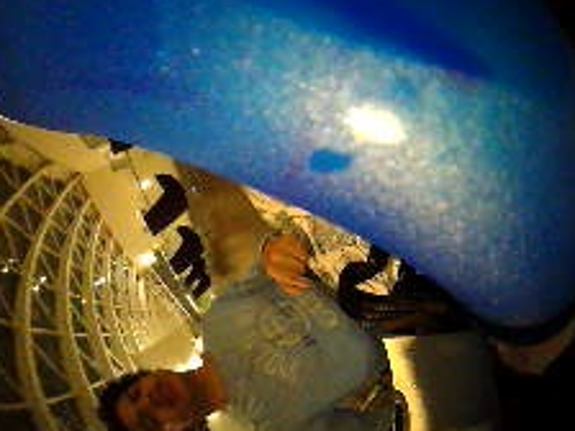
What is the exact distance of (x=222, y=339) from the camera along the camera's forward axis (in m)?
0.428

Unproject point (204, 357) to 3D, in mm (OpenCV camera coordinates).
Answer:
(-197, 364, 408)

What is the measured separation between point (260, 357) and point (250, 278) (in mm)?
226

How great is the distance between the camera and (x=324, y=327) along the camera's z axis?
1.377ft

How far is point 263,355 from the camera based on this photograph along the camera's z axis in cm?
39.6

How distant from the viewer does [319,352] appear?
1.262 ft

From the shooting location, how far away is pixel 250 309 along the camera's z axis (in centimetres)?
47.5

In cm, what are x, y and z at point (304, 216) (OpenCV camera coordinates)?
(2.8, 0.2, 32.6)

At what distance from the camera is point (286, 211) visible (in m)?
0.357

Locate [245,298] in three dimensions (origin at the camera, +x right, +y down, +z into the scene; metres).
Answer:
(-0.109, 0.225, 0.503)

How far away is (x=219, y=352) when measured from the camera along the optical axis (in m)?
0.407

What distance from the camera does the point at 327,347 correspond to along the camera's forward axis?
389 millimetres

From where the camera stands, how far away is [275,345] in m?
0.409

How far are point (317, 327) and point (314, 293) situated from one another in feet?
0.275
